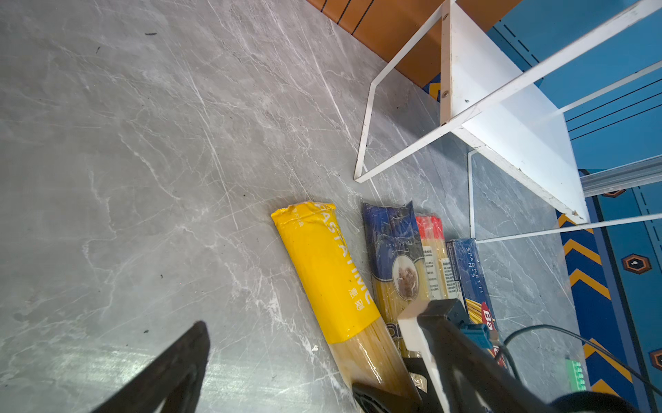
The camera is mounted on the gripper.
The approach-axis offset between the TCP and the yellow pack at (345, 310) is 11 cm.
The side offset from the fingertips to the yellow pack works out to 3 cm to the right.
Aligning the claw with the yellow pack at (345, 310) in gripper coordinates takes 3 cm to the right and 12 cm down.
